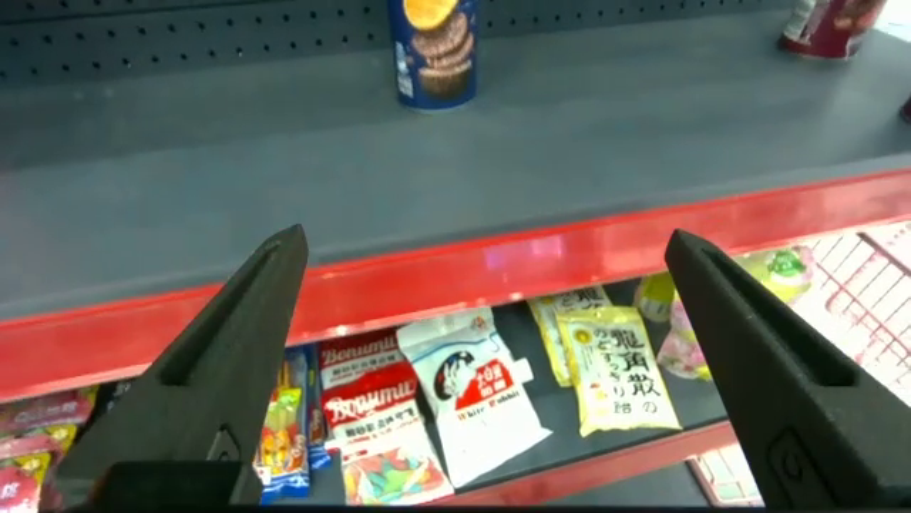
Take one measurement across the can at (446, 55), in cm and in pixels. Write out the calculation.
True size ≈ 6.1 cm
Edge pixels: (395, 55), (476, 55)
Size in pixels = 476 - 395 = 81 px
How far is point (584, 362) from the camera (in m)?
0.650
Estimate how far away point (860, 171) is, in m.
0.298
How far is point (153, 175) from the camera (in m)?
0.316
